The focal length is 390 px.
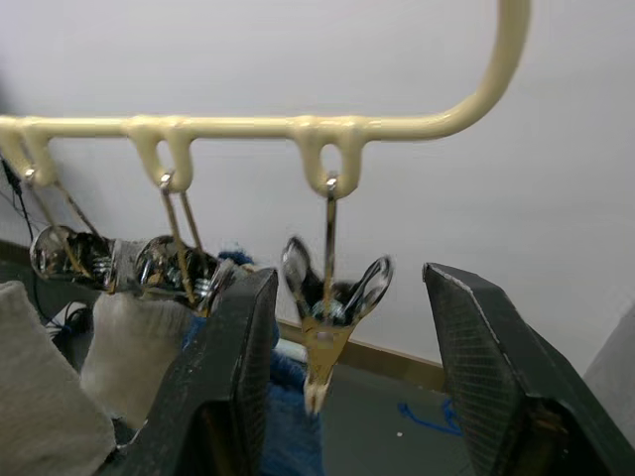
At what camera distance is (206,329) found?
0.072 m

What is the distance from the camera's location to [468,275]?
0.090 metres

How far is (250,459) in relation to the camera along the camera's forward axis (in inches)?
2.66

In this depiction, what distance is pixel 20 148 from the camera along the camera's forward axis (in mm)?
169

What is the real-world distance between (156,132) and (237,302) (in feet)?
0.337

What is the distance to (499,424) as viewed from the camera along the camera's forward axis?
6.6cm

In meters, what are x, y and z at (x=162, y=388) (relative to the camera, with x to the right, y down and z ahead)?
(-0.026, 0.025, 0.063)

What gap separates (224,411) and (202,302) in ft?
0.377

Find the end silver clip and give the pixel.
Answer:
(327,298)

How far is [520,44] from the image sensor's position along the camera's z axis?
0.346 ft

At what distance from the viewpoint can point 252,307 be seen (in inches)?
3.02

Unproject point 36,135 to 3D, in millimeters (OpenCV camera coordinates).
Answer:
(-120, -44, 160)

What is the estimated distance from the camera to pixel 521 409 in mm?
61
